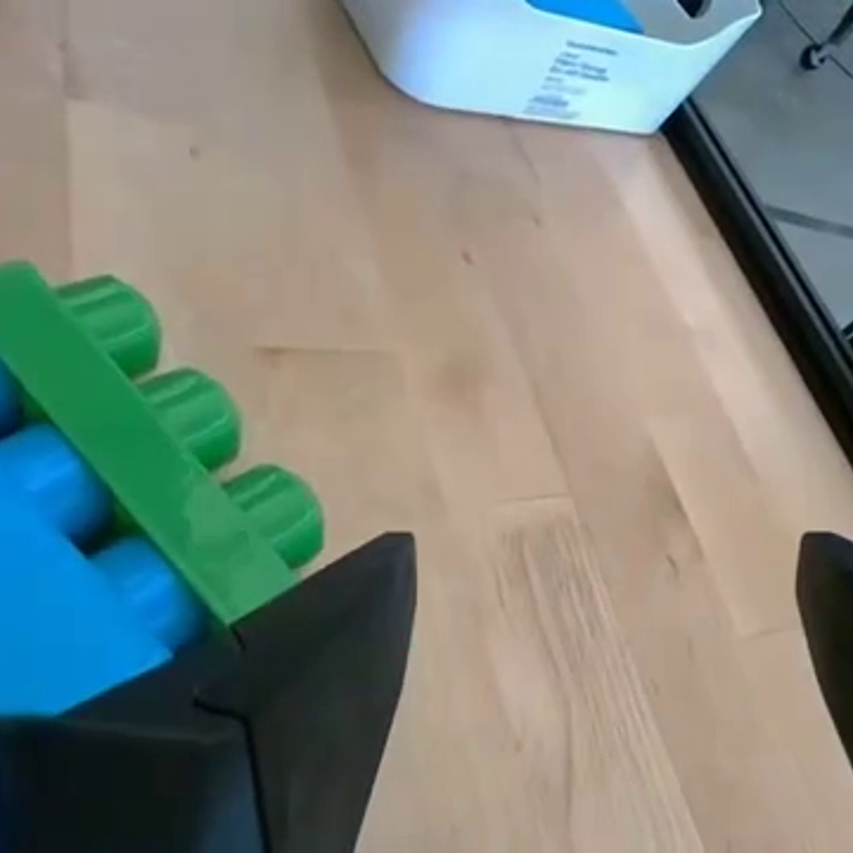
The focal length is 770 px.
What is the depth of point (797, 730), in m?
0.25
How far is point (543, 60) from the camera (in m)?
0.34
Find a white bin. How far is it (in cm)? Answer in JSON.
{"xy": [501, 58], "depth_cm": 33.4}
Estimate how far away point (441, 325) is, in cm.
27.1
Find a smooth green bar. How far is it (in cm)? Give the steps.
Location: (181, 508)
Edges: (86, 460), (148, 405)
Span in the image = sqrt((148 - 86)^2 + (460 - 405)^2) = 83 px
True span: about 1.7 cm
Depth = focal length * true span / span in the image = 770 * 1.7 / 83 = 15.8 cm
